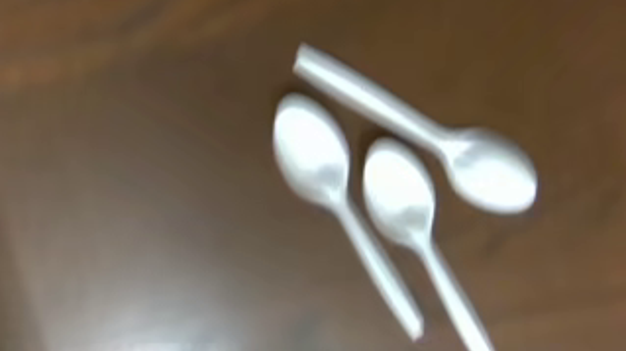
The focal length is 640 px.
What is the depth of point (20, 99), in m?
0.380
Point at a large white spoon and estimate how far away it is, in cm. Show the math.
Location: (491, 171)
Endpoints: (308, 81), (535, 194)
Size in pixels = √((535 − 308)² + (194 − 81)²) = 254 px
Physical size ≈ 15.4 cm
Distance = focal length × physical size / size in pixels = 640 × 15.4 / 254 = 38.8 cm
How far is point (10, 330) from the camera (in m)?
0.403
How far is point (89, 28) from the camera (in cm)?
37.3
